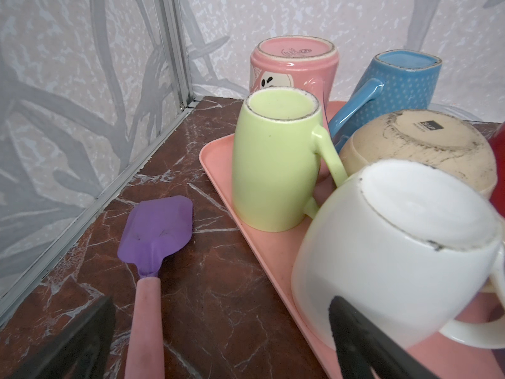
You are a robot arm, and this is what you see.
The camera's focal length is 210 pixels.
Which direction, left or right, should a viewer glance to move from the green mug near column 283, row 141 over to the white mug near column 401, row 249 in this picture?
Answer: right
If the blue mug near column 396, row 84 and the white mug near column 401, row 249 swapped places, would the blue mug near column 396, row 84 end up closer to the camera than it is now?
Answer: yes
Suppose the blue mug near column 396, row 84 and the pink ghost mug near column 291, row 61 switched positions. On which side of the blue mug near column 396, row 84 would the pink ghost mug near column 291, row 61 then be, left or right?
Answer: right
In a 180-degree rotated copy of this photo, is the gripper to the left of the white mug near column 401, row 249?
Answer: no
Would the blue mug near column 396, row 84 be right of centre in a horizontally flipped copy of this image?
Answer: no
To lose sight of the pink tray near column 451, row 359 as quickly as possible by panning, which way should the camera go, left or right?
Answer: left
